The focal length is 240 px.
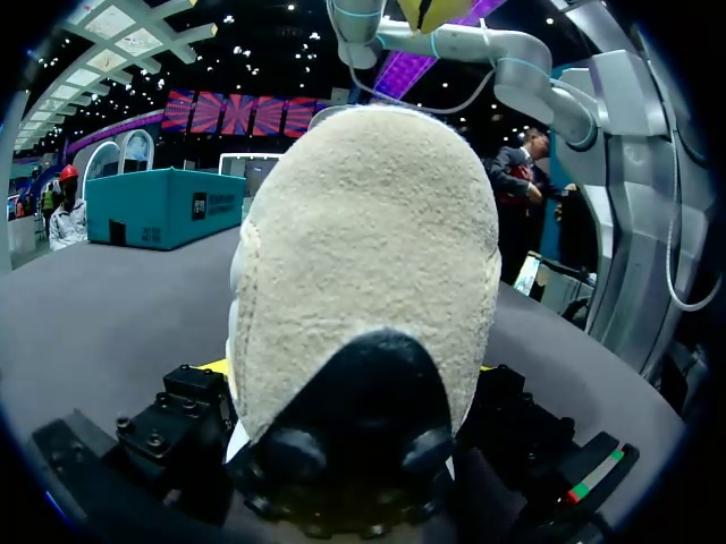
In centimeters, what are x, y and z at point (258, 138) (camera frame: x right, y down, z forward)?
(-202.1, -276.6, 415.7)

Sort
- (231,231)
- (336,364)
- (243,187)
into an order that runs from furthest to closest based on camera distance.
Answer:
(243,187) > (231,231) > (336,364)

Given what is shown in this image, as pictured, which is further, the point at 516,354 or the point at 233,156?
the point at 233,156

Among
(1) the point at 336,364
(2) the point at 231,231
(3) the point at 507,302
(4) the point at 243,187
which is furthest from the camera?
(4) the point at 243,187

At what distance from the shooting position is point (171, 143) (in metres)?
3.50

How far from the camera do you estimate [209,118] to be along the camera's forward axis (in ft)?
11.89

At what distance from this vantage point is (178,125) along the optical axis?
3411 mm

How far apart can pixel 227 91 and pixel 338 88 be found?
2.49 metres

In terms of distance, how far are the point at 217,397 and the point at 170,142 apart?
5967 millimetres

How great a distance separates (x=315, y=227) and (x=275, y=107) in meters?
5.53

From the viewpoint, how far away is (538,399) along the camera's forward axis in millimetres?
113

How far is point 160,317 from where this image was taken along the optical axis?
15.0 centimetres

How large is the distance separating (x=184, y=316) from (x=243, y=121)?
538.9cm

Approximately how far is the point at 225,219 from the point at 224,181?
97 mm

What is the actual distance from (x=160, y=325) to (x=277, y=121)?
533.4cm

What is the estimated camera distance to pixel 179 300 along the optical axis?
0.609ft

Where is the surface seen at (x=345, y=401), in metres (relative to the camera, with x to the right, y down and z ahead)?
(-0.002, 0.026, 0.044)

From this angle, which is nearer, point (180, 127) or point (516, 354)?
point (516, 354)

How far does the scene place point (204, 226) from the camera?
435 mm

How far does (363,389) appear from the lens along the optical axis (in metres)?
0.04

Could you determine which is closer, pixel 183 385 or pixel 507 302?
pixel 183 385

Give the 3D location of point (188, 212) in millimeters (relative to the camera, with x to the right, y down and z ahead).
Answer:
(-312, -111, 363)

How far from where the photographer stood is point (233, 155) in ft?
13.42
